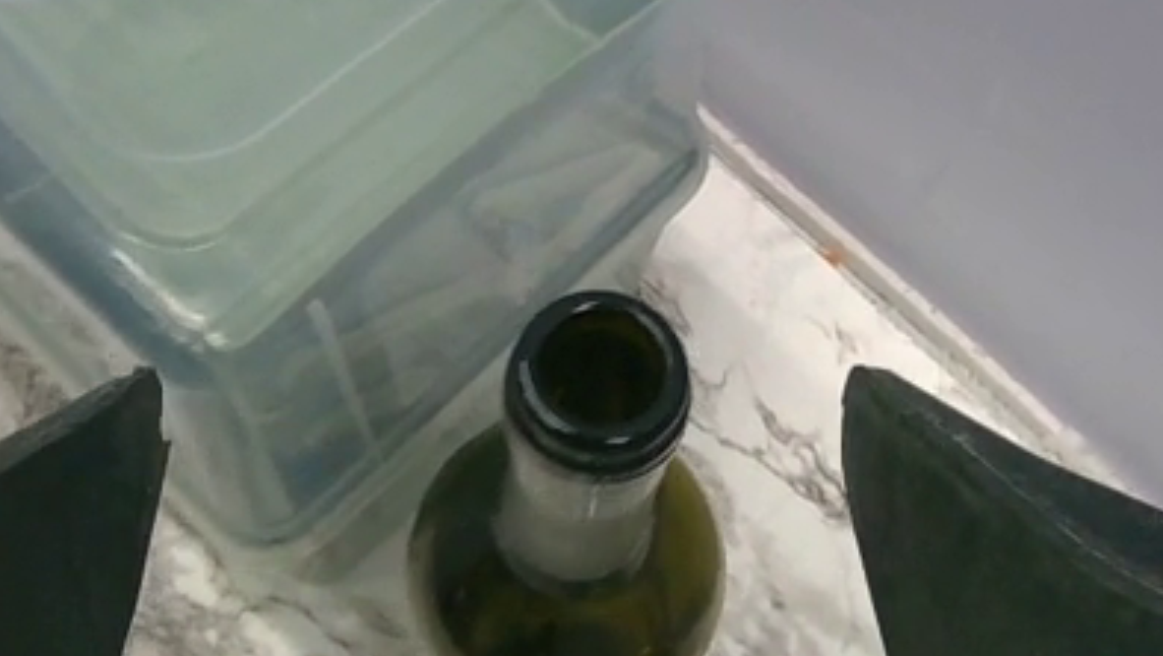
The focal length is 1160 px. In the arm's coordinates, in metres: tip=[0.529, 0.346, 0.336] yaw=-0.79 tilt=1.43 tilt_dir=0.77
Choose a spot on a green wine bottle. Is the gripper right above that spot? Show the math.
Green wine bottle: pixel (565, 542)
Spot straight below the gripper: (493, 622)
Offset right in the image ≈ 0.013 m
Offset up in the image ≈ 0.001 m
Image right, in the arm's axes = (cos(yaw), sin(yaw)) = (cos(-0.79), sin(-0.79)) = (0.704, -0.710)
Image up, in the arm's axes = (-sin(yaw), cos(yaw)) = (0.710, 0.704)
Move = offset right × image right + offset up × image up = 0.013 × (0.704, -0.710) + 0.001 × (0.710, 0.704) = (0.010, -0.009) m
Target = tip + move = (0.529, 0.346) + (0.010, -0.009) = (0.539, 0.337) m
Length of the move = √(0.010² + (-0.009)²) = 0.013 m
Lined up (within 0.02 m)? 0.013 < 0.02, so yes
